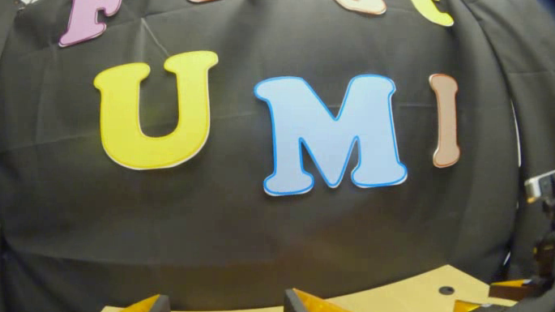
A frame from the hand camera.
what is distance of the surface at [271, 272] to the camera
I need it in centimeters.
Its depth is about 63.6 centimeters.

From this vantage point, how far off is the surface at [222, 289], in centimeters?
Approximately 61.0 centimeters.

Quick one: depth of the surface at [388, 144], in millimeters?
That's 719 millimeters.

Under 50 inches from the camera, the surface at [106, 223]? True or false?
True

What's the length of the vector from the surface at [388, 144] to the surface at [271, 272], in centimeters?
Best guess: 52.8 centimeters.

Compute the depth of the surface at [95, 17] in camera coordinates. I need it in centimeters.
Around 72.2 centimeters.

